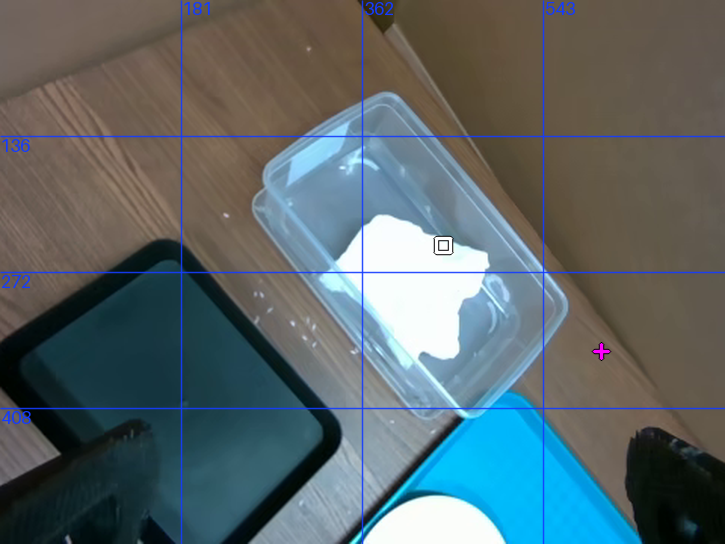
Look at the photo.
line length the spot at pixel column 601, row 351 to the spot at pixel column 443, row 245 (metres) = 0.282
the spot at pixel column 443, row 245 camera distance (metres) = 0.579
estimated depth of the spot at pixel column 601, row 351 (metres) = 0.652
